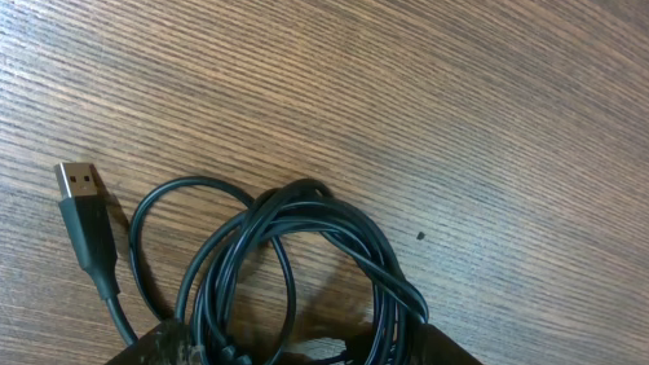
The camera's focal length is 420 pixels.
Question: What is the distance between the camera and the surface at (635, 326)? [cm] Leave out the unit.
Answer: 24.3

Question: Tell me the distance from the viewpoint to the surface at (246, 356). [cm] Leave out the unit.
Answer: 15.1

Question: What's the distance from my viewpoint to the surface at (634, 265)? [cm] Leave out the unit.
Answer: 23.4

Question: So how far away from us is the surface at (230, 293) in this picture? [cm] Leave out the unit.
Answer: 15.1

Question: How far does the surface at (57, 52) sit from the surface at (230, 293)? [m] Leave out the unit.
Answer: 0.105

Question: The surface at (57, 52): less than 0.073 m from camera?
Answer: no

